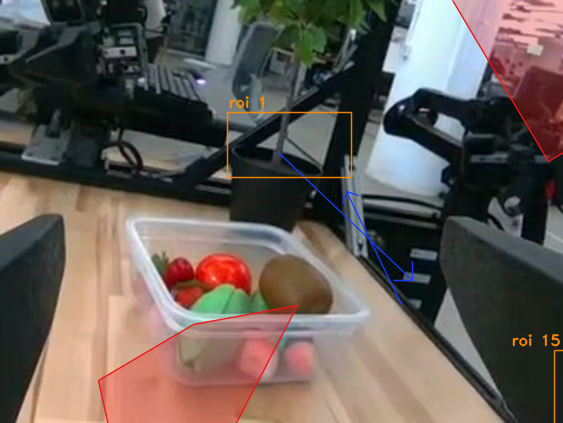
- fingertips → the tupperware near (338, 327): 34.7 cm
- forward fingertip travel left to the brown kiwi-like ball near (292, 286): 29.5 cm
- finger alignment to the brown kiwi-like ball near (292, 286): 6.0 cm to the right, 21.3 cm down
